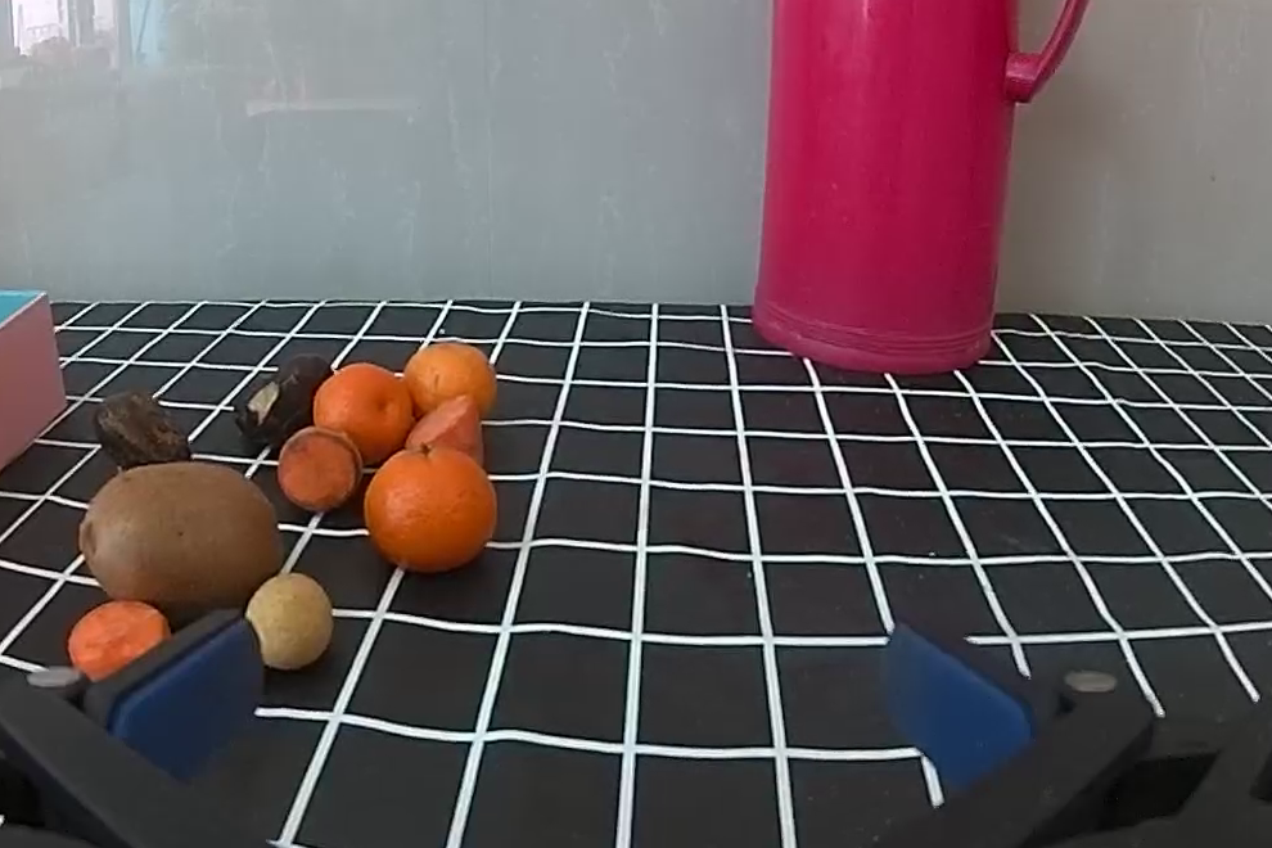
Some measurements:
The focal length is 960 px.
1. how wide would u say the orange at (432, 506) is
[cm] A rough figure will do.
roughly 4cm
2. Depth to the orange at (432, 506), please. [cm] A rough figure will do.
Close to 29cm.
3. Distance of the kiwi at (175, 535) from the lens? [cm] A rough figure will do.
It's about 25cm away.
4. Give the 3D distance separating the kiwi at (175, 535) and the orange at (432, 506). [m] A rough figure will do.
Somewhere around 0.08m.
